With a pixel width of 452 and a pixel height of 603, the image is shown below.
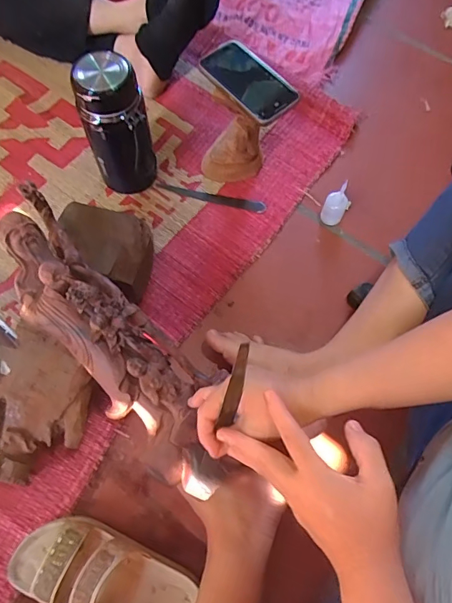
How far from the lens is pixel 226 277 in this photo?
0.68m

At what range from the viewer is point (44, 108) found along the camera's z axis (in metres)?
0.79

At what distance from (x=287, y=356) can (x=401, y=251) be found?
19.5cm

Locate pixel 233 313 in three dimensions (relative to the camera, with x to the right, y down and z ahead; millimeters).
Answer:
(11, 18, 656)

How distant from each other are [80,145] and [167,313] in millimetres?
368

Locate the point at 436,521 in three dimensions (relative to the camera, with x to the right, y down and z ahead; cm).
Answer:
(15.7, 16.4, 31.5)

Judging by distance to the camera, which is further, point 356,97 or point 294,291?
point 356,97

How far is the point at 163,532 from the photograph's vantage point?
539 millimetres

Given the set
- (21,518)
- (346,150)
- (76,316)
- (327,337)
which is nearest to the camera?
(76,316)

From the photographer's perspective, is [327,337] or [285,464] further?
[327,337]

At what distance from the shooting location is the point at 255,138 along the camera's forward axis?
0.69 metres

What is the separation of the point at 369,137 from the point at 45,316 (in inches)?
26.27

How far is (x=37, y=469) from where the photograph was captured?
1.835 feet

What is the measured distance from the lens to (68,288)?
472 millimetres

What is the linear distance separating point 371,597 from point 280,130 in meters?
0.72

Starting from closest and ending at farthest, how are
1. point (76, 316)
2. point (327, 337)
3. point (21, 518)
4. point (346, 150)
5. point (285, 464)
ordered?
1. point (285, 464)
2. point (76, 316)
3. point (21, 518)
4. point (327, 337)
5. point (346, 150)

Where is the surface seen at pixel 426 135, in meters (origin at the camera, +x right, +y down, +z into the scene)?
(0.380, -0.316, 0.802)

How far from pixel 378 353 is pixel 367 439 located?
0.07 metres

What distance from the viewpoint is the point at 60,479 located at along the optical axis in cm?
55.8

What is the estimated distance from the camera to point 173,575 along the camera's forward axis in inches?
19.63

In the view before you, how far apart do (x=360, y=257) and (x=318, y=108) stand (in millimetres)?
309

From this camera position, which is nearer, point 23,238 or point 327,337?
point 23,238

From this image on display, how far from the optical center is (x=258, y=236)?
0.71 m
